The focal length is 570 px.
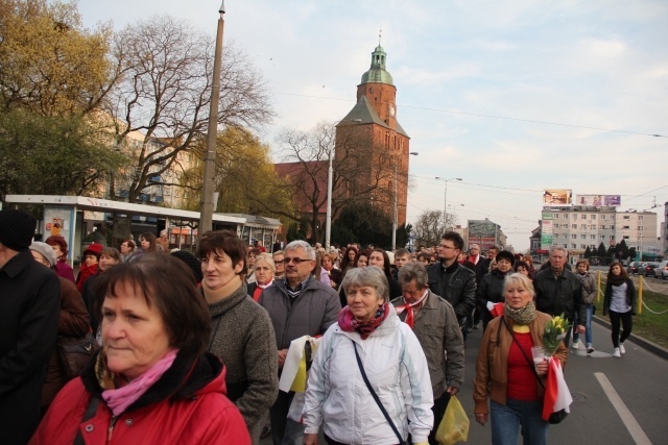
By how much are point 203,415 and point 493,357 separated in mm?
3182

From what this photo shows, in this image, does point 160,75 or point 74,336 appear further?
point 160,75

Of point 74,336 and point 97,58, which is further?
point 97,58

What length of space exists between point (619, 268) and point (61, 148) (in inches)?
912

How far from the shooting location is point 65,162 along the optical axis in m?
26.1

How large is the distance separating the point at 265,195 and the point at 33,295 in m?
48.6

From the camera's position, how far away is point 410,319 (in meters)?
4.82

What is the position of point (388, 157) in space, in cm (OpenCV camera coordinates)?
(526, -622, 5462)

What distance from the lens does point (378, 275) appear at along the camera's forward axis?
3.72 metres

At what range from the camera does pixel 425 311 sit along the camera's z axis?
4.84m

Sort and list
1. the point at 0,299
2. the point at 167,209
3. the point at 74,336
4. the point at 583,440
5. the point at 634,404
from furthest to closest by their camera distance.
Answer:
the point at 167,209, the point at 634,404, the point at 583,440, the point at 74,336, the point at 0,299

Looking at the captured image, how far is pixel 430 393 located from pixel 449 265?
11.8 ft

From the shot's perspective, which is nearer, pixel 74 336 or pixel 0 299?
pixel 0 299

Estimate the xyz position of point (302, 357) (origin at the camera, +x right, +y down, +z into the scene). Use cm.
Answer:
(-24, 101, 425)

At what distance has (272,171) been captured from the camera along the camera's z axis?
183ft

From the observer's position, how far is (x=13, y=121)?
79.9 ft

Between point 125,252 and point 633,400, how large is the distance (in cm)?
809

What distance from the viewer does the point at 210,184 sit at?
1177 centimetres

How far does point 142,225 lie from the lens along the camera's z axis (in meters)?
23.1

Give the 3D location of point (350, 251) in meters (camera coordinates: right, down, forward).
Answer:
(0.28, 0.50, 9.72)

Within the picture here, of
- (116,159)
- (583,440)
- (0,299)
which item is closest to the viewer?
(0,299)

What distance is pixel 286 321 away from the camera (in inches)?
183

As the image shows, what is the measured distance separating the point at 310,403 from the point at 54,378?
157 cm
